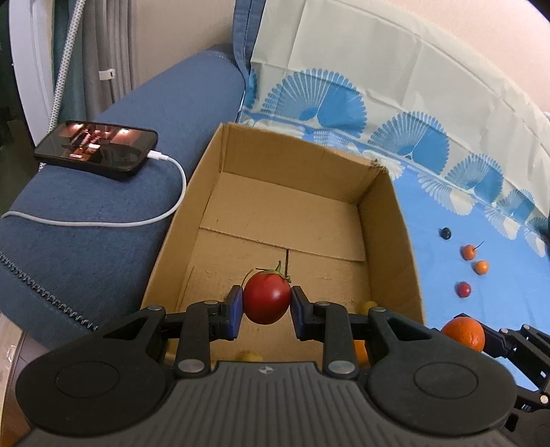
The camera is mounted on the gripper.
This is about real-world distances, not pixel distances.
Q: So how far is the spot at (279, 218) from the spot at (69, 225)? Tell me briefly.
A: Roughly 299 mm in a straight line.
Q: Give a pixel on a cardboard box, and its distance along the optical axis in mm.
A: (385, 220), 360 mm
Q: Work out how far the spot at (424, 153) is from the camera's viewpoint. Tell me briefly.
A: 610 mm, roughly.
Q: Range to the red tomato at (267, 297)? Tell me briefly.
A: Depth: 131 mm.
